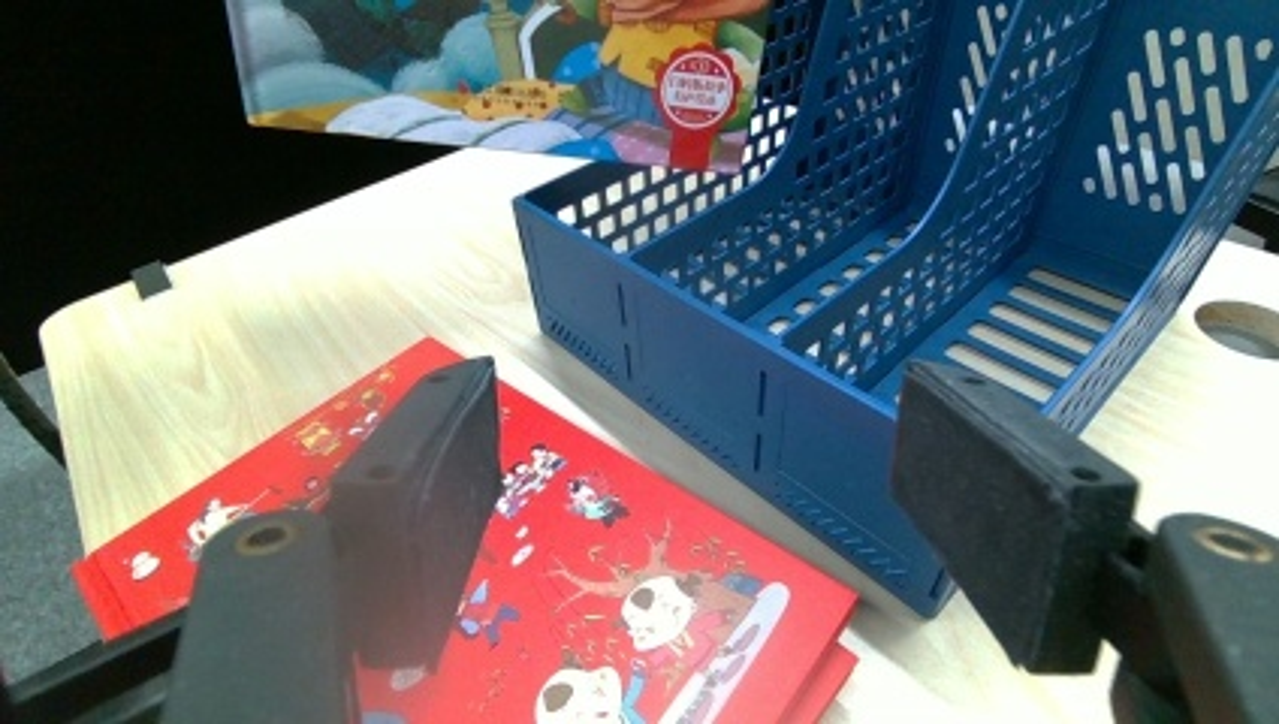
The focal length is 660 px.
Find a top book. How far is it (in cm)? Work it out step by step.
Pixel: (589, 79)
Opposite edges: (242, 85), (752, 85)
Size in pixels = 752 - 242 = 510 px
Actual size ~ 22.1 cm
Depth = focal length * actual size / size in pixels = 660 * 22.1 / 510 = 28.6 cm
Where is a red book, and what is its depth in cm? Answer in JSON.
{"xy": [647, 616], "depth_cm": 21.9}
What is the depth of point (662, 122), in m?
0.30
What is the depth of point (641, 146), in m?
0.30
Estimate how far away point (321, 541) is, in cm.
6.4
